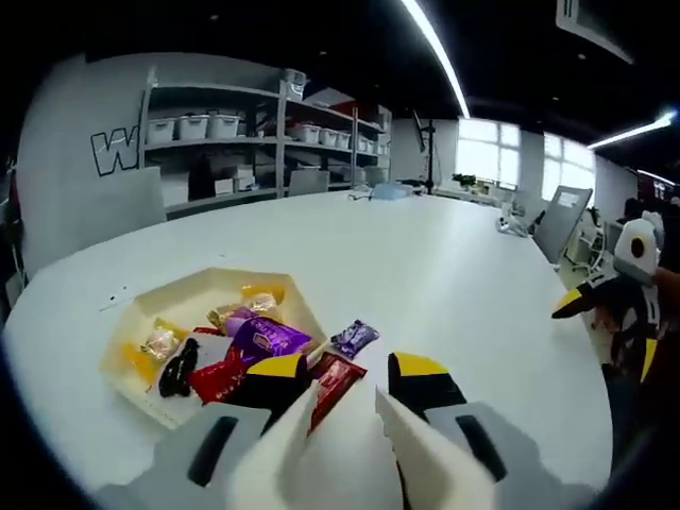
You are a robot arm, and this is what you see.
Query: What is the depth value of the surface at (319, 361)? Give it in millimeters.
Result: The depth is 151 mm.
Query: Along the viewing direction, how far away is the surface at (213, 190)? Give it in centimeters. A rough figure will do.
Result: The surface at (213, 190) sits about 205 cm away.
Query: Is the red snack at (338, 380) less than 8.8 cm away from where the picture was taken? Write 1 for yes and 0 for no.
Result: 0
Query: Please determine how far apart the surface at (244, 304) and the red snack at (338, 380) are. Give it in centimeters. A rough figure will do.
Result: The distance is about 12 cm.
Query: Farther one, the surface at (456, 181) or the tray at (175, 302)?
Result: That would be the surface at (456, 181).
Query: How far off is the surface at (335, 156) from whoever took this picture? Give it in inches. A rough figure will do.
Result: The camera is 138 in from the surface at (335, 156).
